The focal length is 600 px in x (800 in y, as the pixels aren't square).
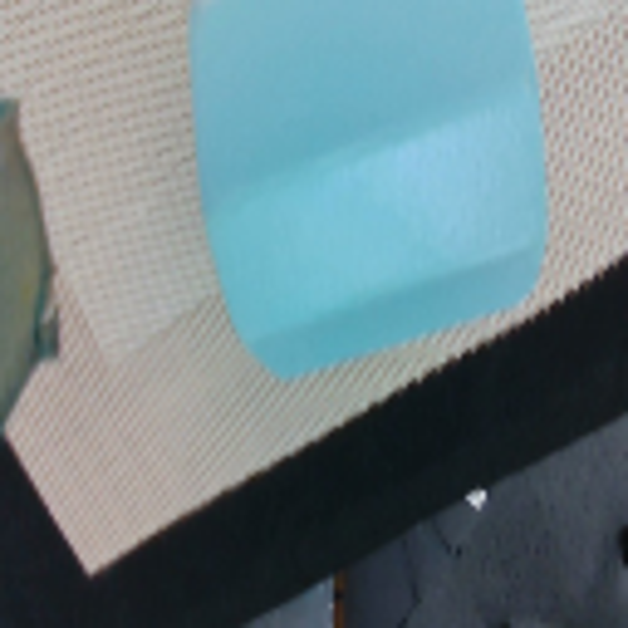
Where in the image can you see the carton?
(370, 183)

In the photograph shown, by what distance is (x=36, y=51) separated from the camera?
0.398 feet

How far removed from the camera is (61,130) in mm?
127

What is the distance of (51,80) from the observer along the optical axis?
124 mm
